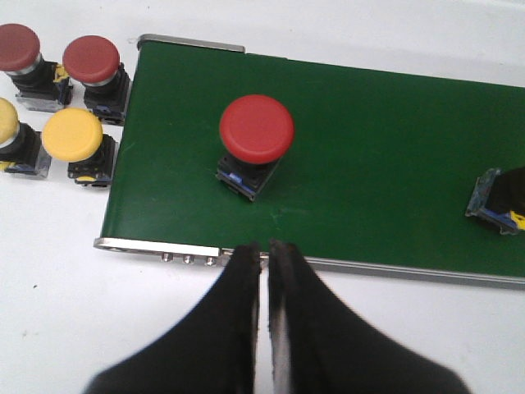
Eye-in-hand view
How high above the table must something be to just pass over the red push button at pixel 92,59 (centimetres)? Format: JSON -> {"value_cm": 7.5}
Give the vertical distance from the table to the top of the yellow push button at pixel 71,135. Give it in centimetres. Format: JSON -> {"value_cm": 7.6}
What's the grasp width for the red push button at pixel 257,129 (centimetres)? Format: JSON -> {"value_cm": 3.9}
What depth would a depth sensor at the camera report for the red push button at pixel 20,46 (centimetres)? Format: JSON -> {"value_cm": 28.1}
